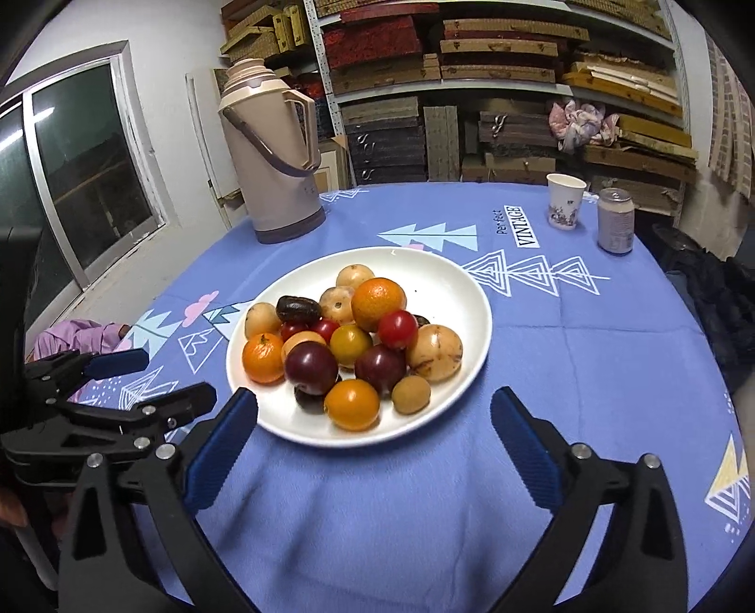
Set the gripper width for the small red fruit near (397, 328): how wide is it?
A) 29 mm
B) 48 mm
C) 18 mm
A)
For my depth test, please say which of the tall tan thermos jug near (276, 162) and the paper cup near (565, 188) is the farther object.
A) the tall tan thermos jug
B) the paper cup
A)
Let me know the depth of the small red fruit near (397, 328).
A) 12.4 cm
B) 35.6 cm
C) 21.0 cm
C)
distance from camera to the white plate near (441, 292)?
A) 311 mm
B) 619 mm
A)
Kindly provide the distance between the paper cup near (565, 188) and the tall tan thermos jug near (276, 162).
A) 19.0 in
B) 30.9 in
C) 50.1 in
A)
